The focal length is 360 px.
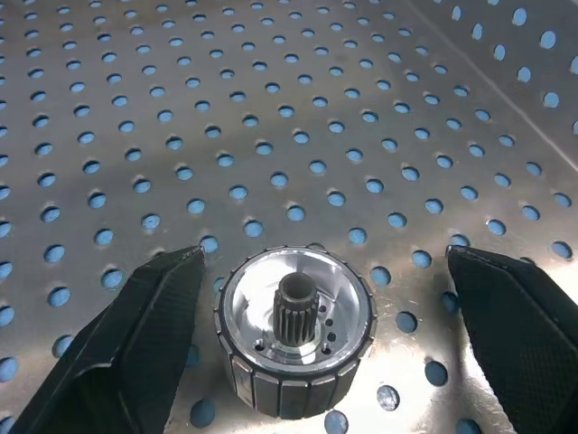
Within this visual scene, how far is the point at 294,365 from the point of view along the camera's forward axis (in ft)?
0.254

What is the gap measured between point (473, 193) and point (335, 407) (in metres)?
0.090

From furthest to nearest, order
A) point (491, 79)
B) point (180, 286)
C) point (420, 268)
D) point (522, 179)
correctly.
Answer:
point (491, 79) > point (522, 179) > point (420, 268) > point (180, 286)

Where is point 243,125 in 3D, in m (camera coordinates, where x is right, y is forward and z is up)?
(-0.017, 0.148, 0.038)

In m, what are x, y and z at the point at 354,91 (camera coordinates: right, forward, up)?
(0.032, 0.161, 0.057)

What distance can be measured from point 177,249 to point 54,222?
0.045 metres

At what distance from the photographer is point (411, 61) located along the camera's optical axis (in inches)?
6.82

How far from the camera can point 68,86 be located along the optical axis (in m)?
0.160

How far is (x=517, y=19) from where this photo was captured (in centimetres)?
14.9

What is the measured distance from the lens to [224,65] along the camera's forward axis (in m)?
0.170

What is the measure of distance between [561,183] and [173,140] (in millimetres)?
152

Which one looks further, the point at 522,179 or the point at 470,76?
the point at 470,76

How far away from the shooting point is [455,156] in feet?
0.461

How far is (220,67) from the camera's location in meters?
0.169

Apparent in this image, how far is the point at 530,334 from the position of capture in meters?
0.067

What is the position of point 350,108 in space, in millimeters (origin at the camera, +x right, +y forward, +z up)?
(29, 154, 47)

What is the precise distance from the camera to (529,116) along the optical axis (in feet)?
0.501

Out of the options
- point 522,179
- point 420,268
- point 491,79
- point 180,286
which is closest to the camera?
point 180,286

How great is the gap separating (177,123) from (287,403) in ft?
0.379

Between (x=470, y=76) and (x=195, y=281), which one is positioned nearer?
(x=195, y=281)

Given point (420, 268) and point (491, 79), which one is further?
point (491, 79)

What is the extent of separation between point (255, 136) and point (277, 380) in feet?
0.318

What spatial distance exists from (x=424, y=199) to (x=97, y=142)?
128mm
